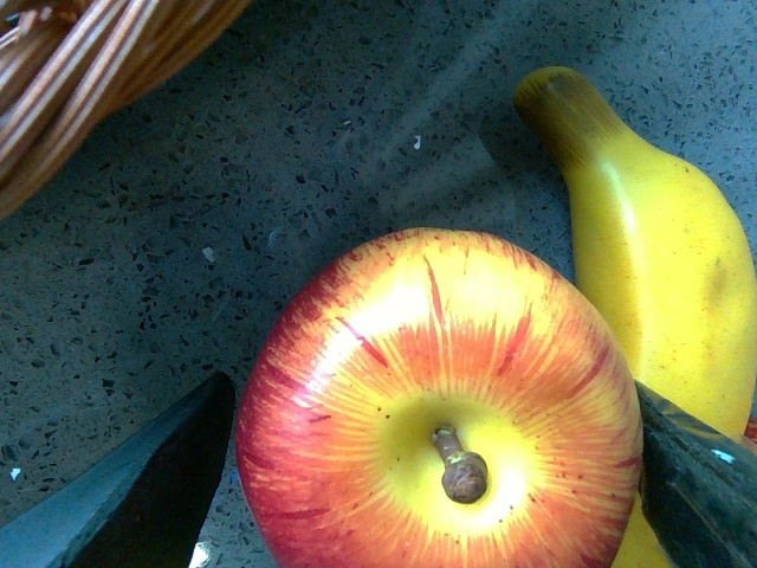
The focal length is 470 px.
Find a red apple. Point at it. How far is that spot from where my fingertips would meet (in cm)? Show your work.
Where the fingertips would meet: at (419, 389), depth ~ 10.2 cm
Red apple: at (429, 330), depth ~ 6.9 cm
Ahead = object depth - fingertip depth = 6.9 - 10.2 = -3.3 cm
Right of the fingertips ~ -0.1 cm
Down from the fingertips ~ -1.5 cm
Distance = sqrt(ahead**2 + right**2 + down**2) = sqrt((-3.3)**2 + (-0.1)**2 + (-1.5)**2) = 3.6 cm
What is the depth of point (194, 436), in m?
0.08
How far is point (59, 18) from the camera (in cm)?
4.8
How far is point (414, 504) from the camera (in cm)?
7.1
